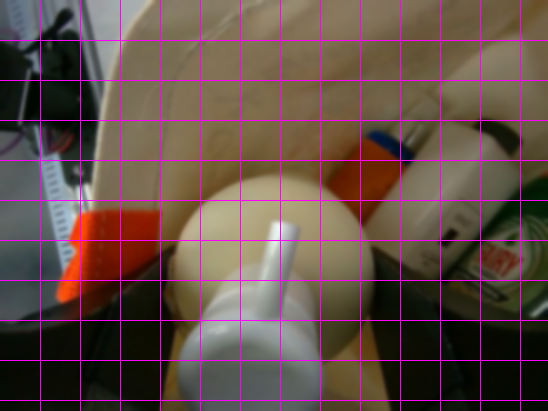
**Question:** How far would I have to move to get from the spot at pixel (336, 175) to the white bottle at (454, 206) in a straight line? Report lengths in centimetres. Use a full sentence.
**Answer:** The spot at pixel (336, 175) and the white bottle at (454, 206) sit about 9.5 cm from each other.

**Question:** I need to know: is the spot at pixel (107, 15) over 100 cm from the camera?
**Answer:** No

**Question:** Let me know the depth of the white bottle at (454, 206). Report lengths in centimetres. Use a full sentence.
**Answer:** The white bottle at (454, 206) is at a depth of 23.7 cm.

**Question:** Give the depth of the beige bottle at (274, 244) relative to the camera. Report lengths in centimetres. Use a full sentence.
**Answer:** The beige bottle at (274, 244) lies at roughly 8.3 cm from the camera.

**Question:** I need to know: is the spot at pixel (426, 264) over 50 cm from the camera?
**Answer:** No

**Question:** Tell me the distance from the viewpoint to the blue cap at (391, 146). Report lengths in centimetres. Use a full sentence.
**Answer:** From the lens, the blue cap at (391, 146) is about 26.7 cm away.

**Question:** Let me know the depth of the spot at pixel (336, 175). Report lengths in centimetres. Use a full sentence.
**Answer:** The spot at pixel (336, 175) is at a depth of 28.9 cm.

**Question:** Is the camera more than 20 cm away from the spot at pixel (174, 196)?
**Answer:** No

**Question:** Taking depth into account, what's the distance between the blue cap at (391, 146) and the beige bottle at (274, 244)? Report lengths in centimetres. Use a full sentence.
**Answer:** The segment joining the blue cap at (391, 146) and the beige bottle at (274, 244) has a length of 21.3 cm.

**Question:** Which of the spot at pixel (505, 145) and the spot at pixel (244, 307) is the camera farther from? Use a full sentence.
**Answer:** In terms of distance to the camera, between the spot at pixel (505, 145) and the spot at pixel (244, 307) the larger belongs to the spot at pixel (505, 145).

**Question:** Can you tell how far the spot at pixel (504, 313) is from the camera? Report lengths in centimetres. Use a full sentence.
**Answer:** The z-distance from the camera to the spot at pixel (504, 313) is 7.3 cm.

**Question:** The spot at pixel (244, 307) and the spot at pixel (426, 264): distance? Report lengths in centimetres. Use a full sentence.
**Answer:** The spot at pixel (426, 264) lies at a distance from the spot at pixel (244, 307) of about 21.5 cm.

